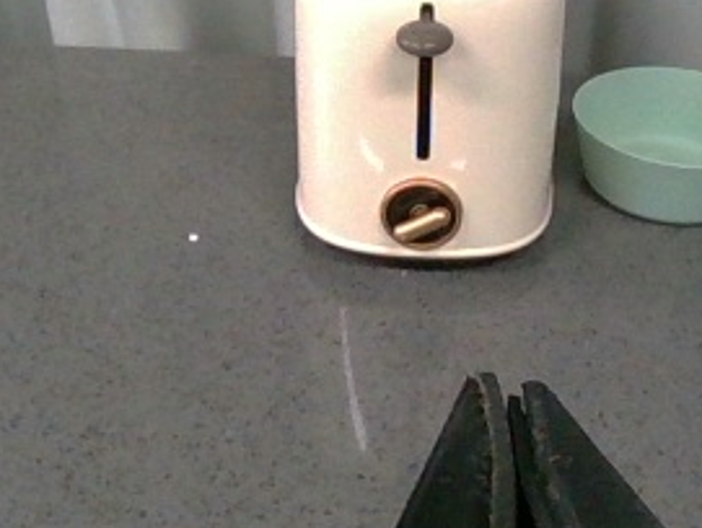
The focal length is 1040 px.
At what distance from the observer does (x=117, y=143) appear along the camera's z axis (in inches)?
25.96

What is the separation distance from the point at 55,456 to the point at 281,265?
0.518ft

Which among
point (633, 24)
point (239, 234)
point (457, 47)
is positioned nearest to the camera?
point (457, 47)

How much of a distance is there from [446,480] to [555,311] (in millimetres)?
435

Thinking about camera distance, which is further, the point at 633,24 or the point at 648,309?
the point at 633,24

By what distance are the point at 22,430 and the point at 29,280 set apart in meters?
0.113

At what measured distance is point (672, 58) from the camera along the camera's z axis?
0.728 m

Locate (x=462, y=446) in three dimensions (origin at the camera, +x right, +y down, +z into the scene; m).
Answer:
(0.009, 0.015, 0.087)

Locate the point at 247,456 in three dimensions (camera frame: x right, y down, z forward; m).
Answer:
(-0.042, 0.079, 0.433)

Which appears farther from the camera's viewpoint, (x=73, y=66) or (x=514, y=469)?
(x=73, y=66)

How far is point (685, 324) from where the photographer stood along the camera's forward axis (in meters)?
0.495

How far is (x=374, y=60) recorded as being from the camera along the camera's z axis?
1.513ft

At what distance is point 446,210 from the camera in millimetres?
489

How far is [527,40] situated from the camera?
0.456 meters

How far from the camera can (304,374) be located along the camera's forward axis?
474 millimetres

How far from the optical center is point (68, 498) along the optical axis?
1.368 ft

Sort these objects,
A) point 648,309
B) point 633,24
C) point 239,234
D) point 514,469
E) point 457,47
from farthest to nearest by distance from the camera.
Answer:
point 633,24
point 239,234
point 648,309
point 457,47
point 514,469

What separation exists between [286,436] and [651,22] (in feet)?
1.448

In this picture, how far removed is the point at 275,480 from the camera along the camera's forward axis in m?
0.421

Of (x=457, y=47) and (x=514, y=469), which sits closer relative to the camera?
(x=514, y=469)

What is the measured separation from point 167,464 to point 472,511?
36.6 centimetres

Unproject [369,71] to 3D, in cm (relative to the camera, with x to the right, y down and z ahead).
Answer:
(0.9, -8.8, 46.5)

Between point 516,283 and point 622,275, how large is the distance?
56 millimetres
